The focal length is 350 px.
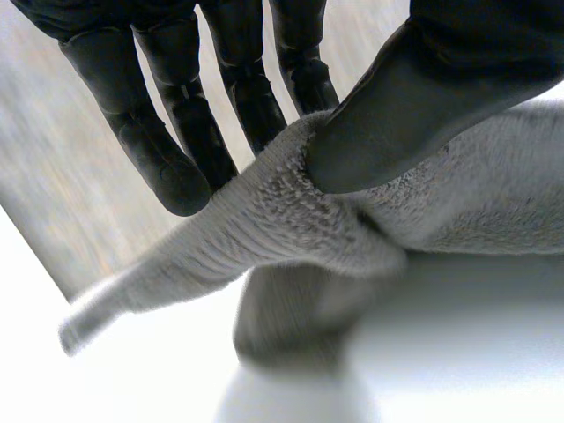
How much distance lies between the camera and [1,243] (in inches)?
21.88

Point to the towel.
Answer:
(291, 221)

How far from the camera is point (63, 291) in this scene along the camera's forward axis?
2.164 ft

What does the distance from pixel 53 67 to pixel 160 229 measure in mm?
329

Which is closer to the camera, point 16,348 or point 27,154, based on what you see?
point 16,348

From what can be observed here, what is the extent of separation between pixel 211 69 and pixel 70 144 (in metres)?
0.285

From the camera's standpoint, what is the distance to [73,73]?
583 mm

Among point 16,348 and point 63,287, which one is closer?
point 16,348

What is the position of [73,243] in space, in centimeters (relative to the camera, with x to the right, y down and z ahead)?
(-39.5, 5.5, 64.9)

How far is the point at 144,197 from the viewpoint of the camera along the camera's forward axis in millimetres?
659

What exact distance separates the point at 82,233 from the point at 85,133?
18.7 centimetres

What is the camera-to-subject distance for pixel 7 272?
0.539 metres

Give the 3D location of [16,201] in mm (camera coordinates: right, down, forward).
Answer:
(-475, -23, 610)

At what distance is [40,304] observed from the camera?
0.577m

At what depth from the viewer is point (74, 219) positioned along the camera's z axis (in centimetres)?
63.9

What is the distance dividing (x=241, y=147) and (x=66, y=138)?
0.308 metres

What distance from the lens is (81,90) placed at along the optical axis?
59.1 centimetres

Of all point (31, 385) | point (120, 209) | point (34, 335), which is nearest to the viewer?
point (31, 385)
